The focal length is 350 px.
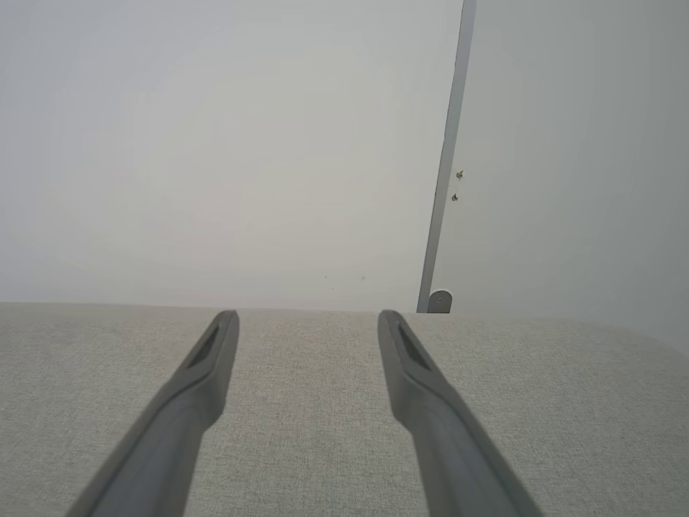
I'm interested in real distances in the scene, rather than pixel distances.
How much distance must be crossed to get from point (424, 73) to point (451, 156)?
131 millimetres

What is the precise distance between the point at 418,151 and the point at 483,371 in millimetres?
317

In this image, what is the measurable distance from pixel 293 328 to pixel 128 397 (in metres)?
0.17

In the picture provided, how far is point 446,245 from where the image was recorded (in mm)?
629

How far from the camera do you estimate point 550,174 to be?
0.59 m

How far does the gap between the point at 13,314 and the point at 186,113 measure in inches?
14.02

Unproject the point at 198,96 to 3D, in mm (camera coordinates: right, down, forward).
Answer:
(-203, -225, 470)

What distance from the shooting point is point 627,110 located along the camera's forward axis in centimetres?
55.2

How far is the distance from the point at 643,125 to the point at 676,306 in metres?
0.36

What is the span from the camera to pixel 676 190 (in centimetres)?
60.9

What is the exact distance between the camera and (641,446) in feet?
0.93

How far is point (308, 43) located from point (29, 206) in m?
0.51

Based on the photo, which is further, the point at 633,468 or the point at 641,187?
the point at 641,187

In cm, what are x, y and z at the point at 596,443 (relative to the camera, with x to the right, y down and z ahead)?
(18.5, 13.7, 27.8)

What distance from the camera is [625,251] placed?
2.130ft

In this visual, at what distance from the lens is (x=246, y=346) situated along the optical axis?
35.7 cm

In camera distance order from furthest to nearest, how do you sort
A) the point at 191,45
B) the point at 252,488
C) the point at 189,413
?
the point at 191,45 > the point at 252,488 > the point at 189,413

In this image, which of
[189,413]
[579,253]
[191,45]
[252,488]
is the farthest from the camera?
[579,253]

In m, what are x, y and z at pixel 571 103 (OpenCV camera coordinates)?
(0.326, -0.224, 0.542)

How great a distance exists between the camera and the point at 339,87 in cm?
48.1

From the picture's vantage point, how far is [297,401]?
11.57 inches

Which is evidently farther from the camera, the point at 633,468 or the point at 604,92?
the point at 604,92

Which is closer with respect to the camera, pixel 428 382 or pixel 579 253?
pixel 428 382
